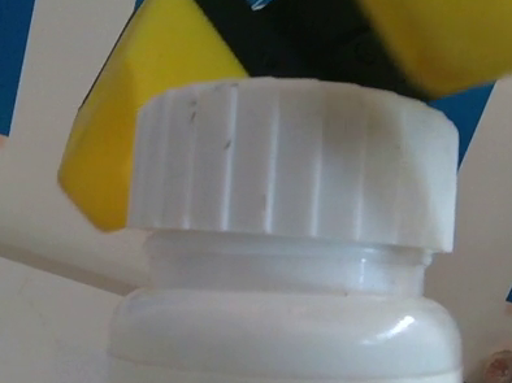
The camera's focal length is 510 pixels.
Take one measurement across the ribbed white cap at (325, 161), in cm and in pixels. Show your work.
Physical size ≈ 3.9 cm
Opposite edges: (136, 147), (455, 172)
Size in pixels = √((455 - 136)² + (172 - 147)²) = 320 px
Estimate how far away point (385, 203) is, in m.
0.055
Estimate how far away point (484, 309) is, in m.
0.655
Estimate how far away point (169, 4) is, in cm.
11.7
